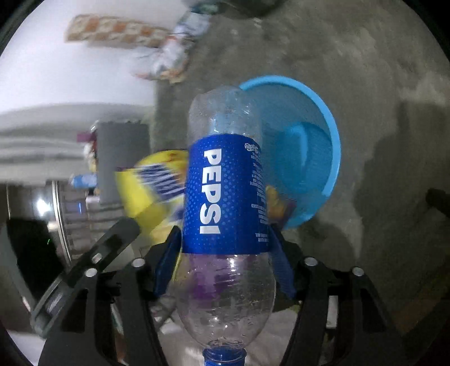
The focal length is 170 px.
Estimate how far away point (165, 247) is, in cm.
8.8
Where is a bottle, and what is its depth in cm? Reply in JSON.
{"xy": [224, 276], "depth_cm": 8.2}
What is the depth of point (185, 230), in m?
0.103
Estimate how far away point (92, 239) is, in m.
1.914
